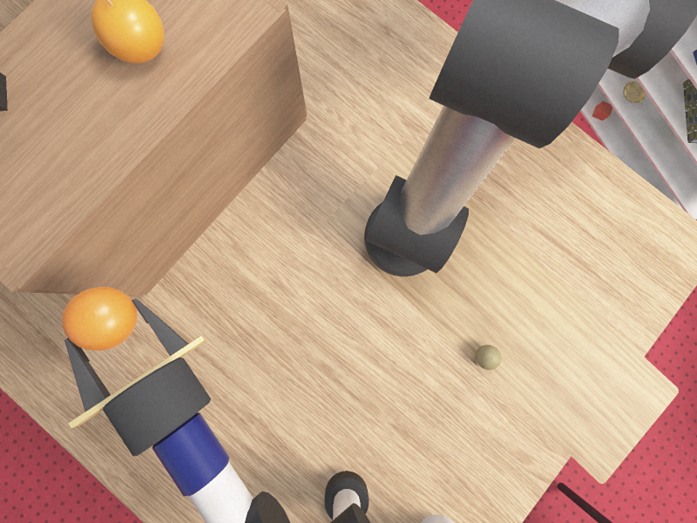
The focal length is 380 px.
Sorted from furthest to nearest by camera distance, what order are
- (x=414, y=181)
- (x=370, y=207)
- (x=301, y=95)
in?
(x=370, y=207) > (x=301, y=95) > (x=414, y=181)

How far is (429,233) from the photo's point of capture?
53.6cm

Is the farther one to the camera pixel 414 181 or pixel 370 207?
pixel 370 207

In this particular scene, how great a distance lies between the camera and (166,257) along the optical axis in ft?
2.139

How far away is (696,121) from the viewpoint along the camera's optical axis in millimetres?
1225

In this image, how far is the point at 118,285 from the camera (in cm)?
58.5

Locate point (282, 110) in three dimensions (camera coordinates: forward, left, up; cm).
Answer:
(62.7, 10.8, 24.7)

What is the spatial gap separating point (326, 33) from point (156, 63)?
0.414 meters

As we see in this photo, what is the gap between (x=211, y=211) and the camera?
66.9cm

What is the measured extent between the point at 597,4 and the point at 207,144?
1.517 ft

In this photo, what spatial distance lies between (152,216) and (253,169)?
0.713 feet

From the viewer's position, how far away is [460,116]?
382 mm

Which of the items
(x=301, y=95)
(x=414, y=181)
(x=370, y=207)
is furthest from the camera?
(x=370, y=207)

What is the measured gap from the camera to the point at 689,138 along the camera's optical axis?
4.055ft

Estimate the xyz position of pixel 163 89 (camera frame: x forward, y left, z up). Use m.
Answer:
(0.445, 0.215, 0.200)

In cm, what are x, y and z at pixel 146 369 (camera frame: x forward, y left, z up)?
(67.4, 35.4, -18.9)

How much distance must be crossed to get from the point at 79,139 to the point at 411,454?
671mm

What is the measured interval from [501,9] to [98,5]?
0.390 meters

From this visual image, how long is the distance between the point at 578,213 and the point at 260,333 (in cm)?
63.0

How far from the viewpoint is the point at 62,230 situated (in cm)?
42.4

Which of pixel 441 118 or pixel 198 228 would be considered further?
pixel 198 228

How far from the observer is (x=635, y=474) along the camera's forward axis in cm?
138.8

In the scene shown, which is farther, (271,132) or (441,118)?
(271,132)
